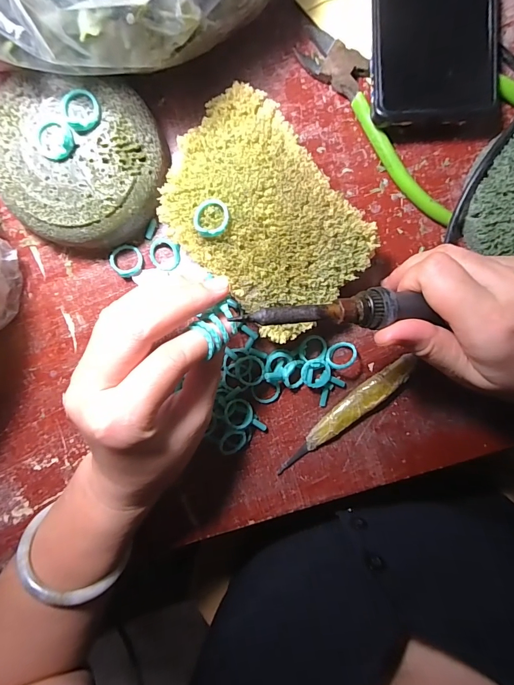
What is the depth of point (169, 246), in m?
0.253
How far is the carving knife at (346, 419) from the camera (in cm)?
27.0
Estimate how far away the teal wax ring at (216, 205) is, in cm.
21.3
